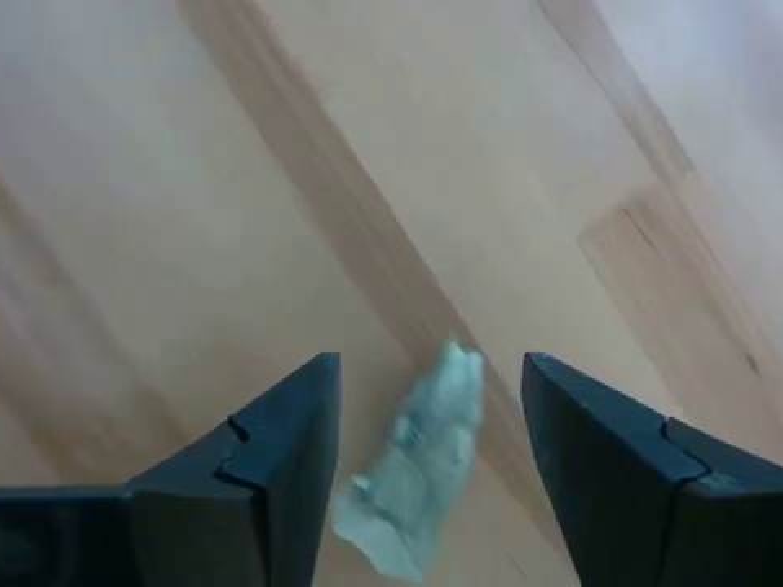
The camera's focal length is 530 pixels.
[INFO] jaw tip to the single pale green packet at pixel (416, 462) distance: 3.0 cm.
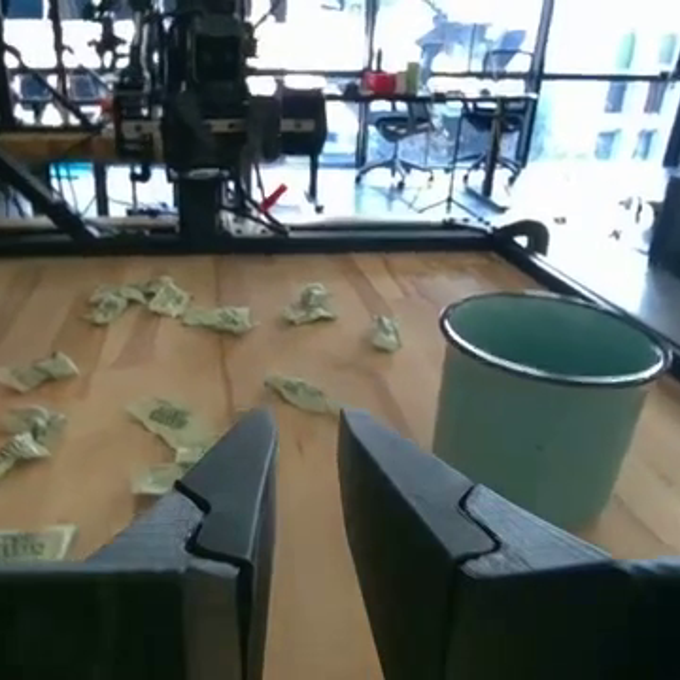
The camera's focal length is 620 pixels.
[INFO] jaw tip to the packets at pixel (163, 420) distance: 30.9 cm.
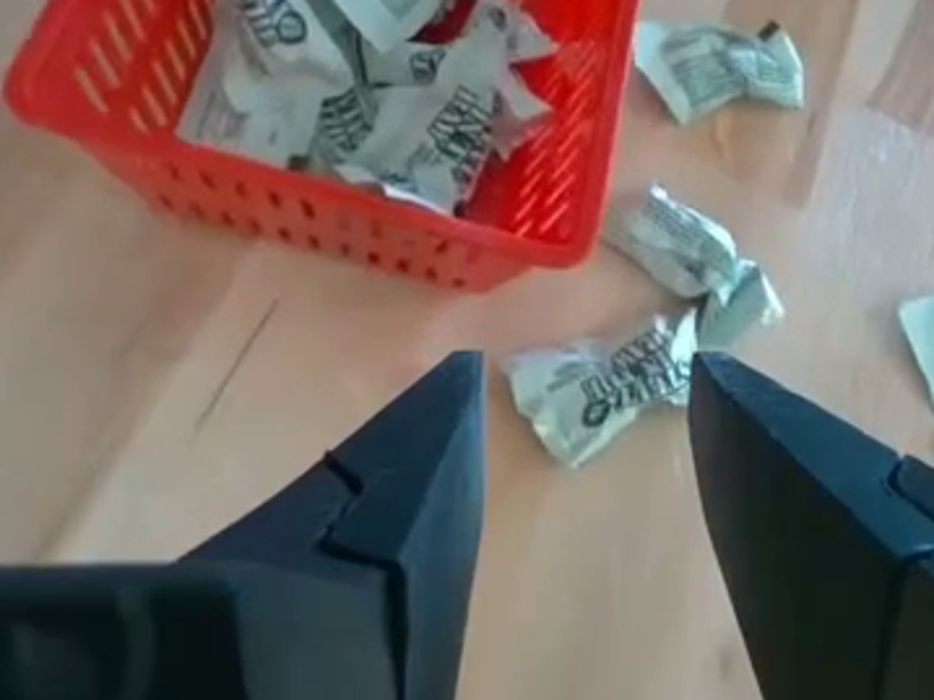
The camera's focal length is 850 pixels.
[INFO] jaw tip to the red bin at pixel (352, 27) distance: 14.3 cm.
